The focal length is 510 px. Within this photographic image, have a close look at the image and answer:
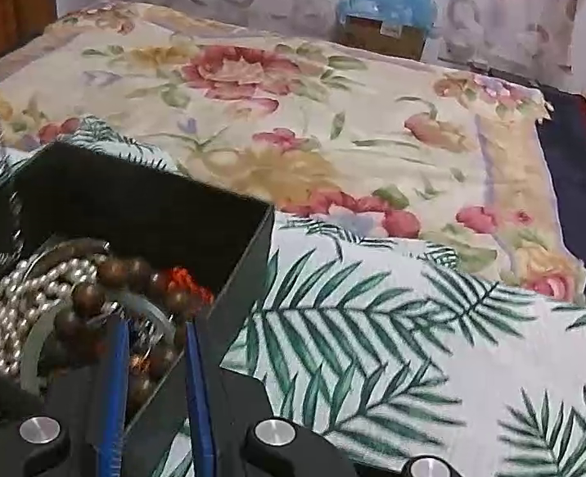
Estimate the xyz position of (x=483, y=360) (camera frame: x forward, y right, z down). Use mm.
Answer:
(245, 102, 62)

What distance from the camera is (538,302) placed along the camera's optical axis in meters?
0.277

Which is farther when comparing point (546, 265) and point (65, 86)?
point (65, 86)

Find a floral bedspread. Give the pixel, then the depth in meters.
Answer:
(281, 107), 1.023 meters

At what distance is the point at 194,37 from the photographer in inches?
49.15

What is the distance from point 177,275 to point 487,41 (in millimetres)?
1975

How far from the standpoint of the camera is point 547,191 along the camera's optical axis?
91.4cm

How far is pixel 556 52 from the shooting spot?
1.768 meters

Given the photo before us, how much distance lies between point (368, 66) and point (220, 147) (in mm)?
558

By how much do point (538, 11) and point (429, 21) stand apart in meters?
0.478

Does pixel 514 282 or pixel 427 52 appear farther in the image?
pixel 427 52

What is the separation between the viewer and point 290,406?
8.48 inches

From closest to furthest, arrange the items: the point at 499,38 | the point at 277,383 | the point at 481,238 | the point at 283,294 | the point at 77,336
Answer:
the point at 77,336 → the point at 277,383 → the point at 283,294 → the point at 481,238 → the point at 499,38

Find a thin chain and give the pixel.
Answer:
(17, 221)

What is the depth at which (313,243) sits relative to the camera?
0.289 metres

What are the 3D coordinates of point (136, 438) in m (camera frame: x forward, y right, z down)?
(0.147, -0.047, 0.065)

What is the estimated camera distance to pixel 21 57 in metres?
1.002

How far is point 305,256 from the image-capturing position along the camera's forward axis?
11.08 inches

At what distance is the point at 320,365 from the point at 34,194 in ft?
0.557

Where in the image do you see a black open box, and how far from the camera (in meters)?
(159, 206), 0.242 meters
